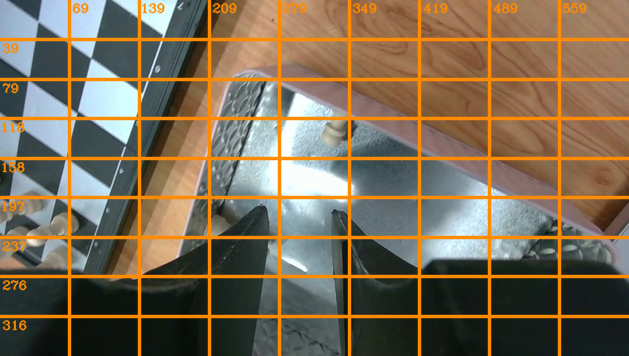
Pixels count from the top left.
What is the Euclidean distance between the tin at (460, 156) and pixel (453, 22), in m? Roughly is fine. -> 0.06
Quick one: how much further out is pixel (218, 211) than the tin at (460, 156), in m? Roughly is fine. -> 0.07
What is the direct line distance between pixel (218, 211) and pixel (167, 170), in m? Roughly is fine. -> 0.05
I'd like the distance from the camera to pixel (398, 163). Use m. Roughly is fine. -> 0.17
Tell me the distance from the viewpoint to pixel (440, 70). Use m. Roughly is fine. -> 0.16
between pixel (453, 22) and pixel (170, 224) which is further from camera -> pixel (170, 224)
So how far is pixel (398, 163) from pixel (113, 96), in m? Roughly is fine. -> 0.17
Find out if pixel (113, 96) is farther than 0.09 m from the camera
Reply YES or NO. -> YES
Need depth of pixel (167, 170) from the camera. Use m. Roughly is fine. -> 0.22
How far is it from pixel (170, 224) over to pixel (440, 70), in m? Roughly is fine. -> 0.20
